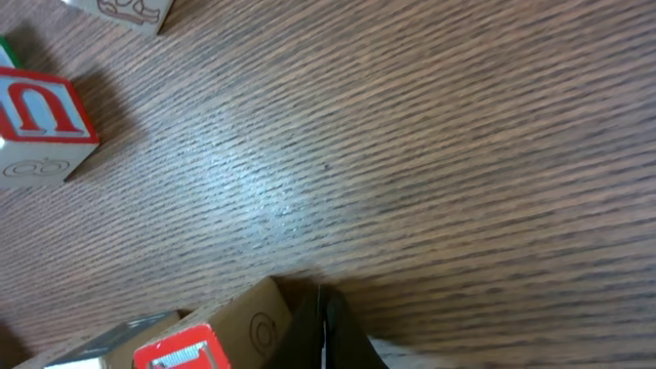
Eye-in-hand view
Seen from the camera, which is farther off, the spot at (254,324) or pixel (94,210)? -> Pixel (94,210).
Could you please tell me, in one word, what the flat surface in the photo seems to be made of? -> Wood
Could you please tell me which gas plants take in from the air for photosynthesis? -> Carbon dioxide
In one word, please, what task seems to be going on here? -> Arranging
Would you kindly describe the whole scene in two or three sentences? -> Several toy blocks with printed letters and pictures rest on a brown, streaky-grained surface. Some are at the left edge and others sit close together at the bottom left, beside the dark tip of a gripper. Most of the surface on the right is empty, with a soft patch of reflected light near the middle.
